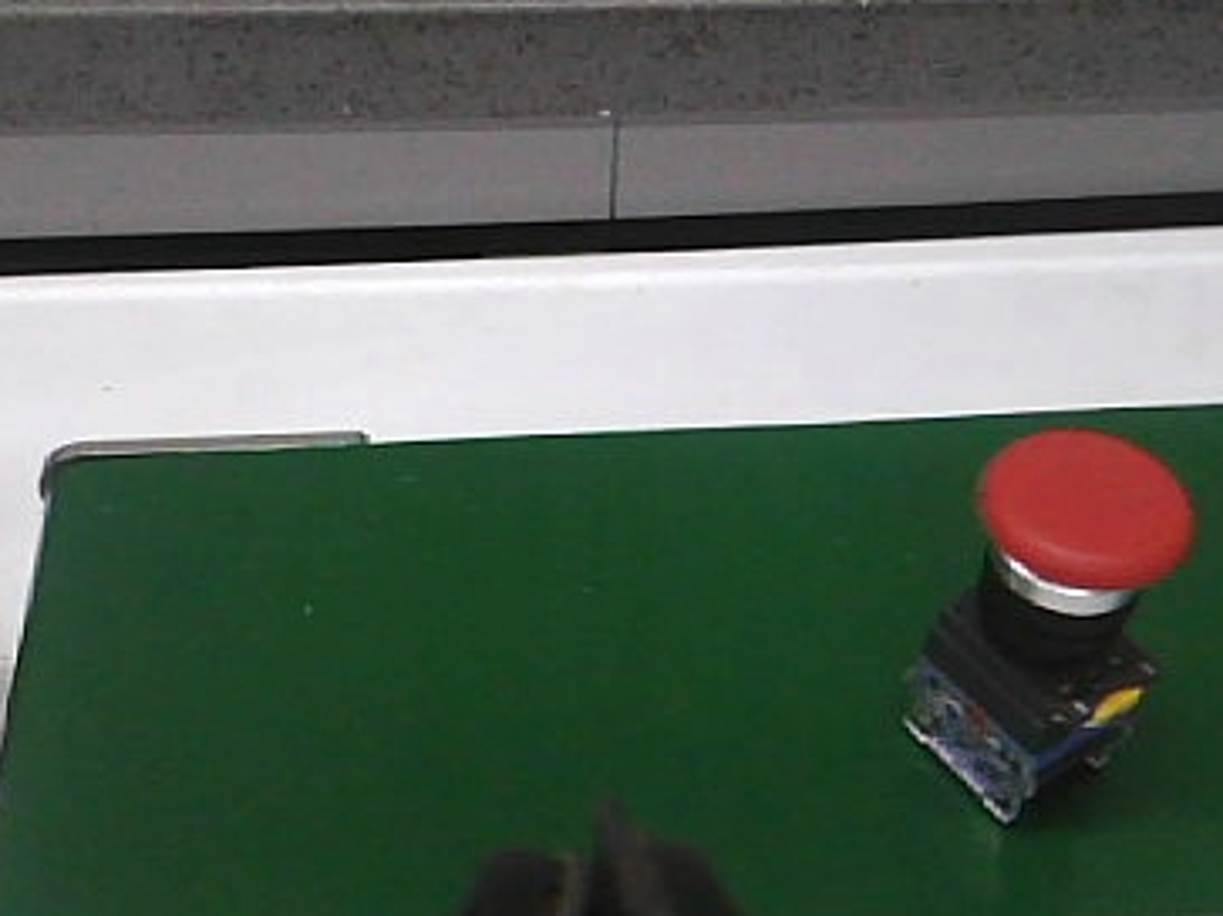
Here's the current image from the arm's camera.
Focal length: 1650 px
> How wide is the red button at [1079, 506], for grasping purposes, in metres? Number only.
0.037
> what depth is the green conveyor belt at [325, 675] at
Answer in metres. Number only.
0.362
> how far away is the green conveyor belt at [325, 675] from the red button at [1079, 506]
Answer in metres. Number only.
0.163
